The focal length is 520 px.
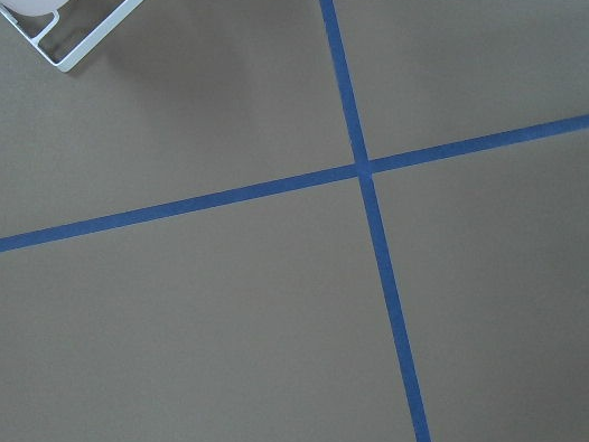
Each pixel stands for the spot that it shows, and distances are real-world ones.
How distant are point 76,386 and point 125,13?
279 mm

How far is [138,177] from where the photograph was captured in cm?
38.4

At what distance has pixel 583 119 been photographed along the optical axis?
1.240 feet

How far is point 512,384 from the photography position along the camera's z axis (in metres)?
0.369

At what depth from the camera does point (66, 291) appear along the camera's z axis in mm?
380

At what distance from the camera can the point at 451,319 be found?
0.372m

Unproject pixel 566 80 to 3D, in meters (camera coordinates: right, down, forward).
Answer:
(0.197, -0.102, 0.380)

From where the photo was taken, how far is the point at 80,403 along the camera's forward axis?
14.77 inches

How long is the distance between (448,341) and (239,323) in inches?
5.89

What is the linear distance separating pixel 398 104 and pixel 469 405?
22.1 centimetres

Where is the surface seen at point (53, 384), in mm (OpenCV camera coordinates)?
(-176, 119, 376)

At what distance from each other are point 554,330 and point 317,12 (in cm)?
28.7

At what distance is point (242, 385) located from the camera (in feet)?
1.224

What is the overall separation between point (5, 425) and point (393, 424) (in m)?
0.281

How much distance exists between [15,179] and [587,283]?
0.423m

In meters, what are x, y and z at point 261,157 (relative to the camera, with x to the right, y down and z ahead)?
(-0.024, -0.047, 0.382)

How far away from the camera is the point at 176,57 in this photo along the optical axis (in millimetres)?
389

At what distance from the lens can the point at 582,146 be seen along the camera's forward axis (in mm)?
377
